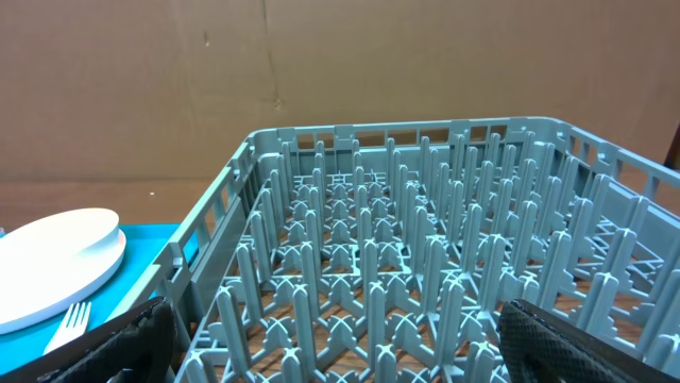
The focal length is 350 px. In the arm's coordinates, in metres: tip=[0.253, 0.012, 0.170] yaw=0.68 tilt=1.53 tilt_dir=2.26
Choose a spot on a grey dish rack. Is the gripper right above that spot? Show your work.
Grey dish rack: at (395, 225)
Where the gripper would land: below the image
Error right in the image: about 0.064 m
Error up in the image: about 0.305 m
Image right, in the arm's axes = (cos(yaw), sin(yaw)) = (cos(0.68), sin(0.68)) = (0.778, 0.629)
Image up, in the arm's axes = (-sin(yaw), cos(yaw)) = (-0.629, 0.778)
Move = error right * image right + error up * image up = 0.064 * (0.778, 0.629) + 0.305 * (-0.629, 0.778) = (-0.142, 0.278) m
Goal = tip + move = (0.253, 0.012) + (-0.142, 0.278) = (0.111, 0.290) m
Length of the move = sqrt((-0.142)^2 + 0.278^2) = 0.312 m
Lined up (within 0.02 m)? 0.312 >= 0.02, so no
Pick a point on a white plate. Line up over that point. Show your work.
White plate: at (62, 251)
Where the gripper would land: below the image
Error right in the image: about -0.306 m
Error up in the image: about 0.227 m
Image right, in the arm's axes = (cos(yaw), sin(yaw)) = (cos(0.68), sin(0.68)) = (0.778, 0.629)
Image up, in the arm's axes = (-sin(yaw), cos(yaw)) = (-0.629, 0.778)
Move = error right * image right + error up * image up = -0.306 * (0.778, 0.629) + 0.227 * (-0.629, 0.778) = (-0.381, -0.016) m
Goal = tip + move = (0.253, 0.012) + (-0.381, -0.016) = (-0.128, -0.004) m
Length of the move = sqrt((-0.381)^2 + (-0.016)^2) = 0.381 m
Lined up to begin with (within 0.02 m)? 0.381 >= 0.02, so no
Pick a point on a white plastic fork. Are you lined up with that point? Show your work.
White plastic fork: at (71, 329)
Where the gripper would land: below the image
Error right in the image: about -0.258 m
Error up in the image: about 0.155 m
Image right, in the arm's axes = (cos(yaw), sin(yaw)) = (cos(0.68), sin(0.68)) = (0.778, 0.629)
Image up, in the arm's axes = (-sin(yaw), cos(yaw)) = (-0.629, 0.778)
Move = error right * image right + error up * image up = -0.258 * (0.778, 0.629) + 0.155 * (-0.629, 0.778) = (-0.298, -0.042) m
Goal = tip + move = (0.253, 0.012) + (-0.298, -0.042) = (-0.045, -0.030) m
Length of the move = sqrt((-0.298)^2 + (-0.042)^2) = 0.301 m
Lined up (within 0.02 m)? 0.301 >= 0.02, so no
